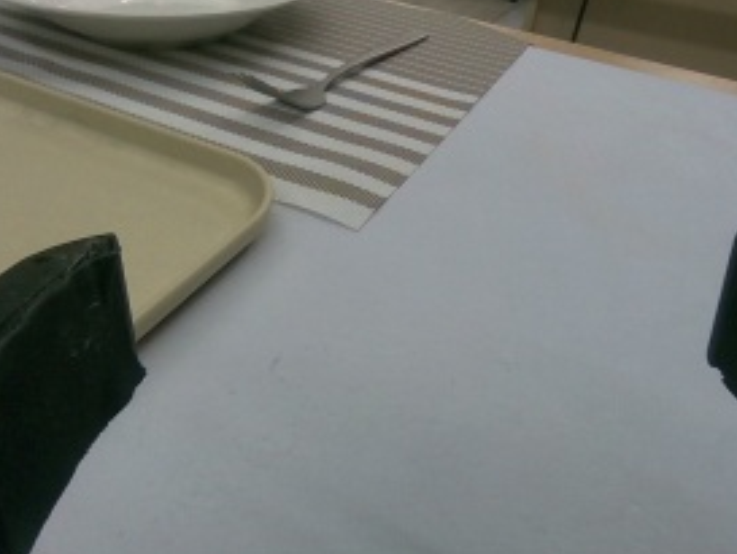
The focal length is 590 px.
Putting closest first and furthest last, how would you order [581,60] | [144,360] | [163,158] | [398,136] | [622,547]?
1. [622,547]
2. [144,360]
3. [163,158]
4. [398,136]
5. [581,60]

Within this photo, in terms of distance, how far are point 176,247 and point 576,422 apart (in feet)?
0.46

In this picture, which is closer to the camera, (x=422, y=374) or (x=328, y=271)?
(x=422, y=374)

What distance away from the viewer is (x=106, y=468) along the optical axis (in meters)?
0.14

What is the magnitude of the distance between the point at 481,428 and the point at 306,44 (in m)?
0.29

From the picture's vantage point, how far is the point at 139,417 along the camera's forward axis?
6.20 inches

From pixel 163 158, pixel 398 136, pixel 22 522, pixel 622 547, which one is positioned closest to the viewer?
pixel 22 522

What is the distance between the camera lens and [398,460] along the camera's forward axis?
152 millimetres

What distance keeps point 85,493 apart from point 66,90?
0.23 m

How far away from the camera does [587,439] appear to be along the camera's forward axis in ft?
0.53

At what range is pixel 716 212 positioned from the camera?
255 mm

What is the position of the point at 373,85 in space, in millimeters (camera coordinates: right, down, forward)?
(3, -110, 334)

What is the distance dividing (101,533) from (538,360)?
12.7 centimetres

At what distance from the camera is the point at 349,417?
0.16 metres

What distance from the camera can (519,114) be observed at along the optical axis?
0.32m

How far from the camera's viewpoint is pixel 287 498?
5.61 inches

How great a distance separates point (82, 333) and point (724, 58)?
1543mm

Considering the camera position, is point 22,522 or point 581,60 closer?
point 22,522

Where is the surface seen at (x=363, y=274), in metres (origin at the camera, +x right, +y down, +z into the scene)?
(-0.002, -0.001, 0.208)

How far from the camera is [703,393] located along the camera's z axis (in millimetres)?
175

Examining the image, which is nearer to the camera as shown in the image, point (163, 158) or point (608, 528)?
point (608, 528)

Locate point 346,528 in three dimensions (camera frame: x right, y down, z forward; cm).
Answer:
(-0.5, 5.8, 13.8)

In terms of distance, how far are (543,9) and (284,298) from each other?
1411mm
